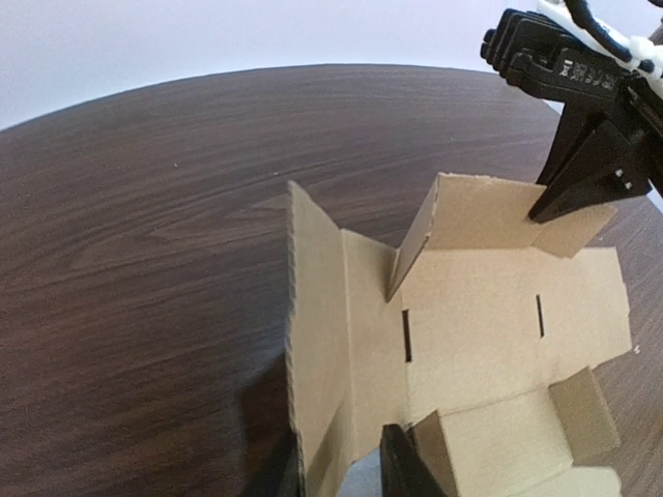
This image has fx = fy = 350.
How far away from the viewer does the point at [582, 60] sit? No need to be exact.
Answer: 8 cm.
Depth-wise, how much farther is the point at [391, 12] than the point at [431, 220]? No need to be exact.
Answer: 30 cm, approximately.
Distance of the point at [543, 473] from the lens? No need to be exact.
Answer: 15 cm, roughly.
